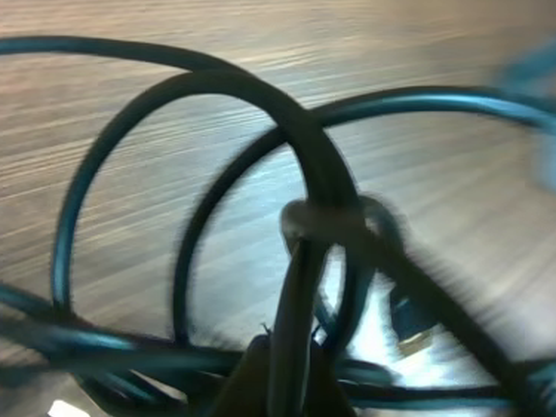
the surface at [232, 63] distance from lens:
26.6 centimeters
the surface at [273, 172] distance from lens:
28.3 centimeters
the surface at [252, 395] distance from lens:
6.9 centimeters
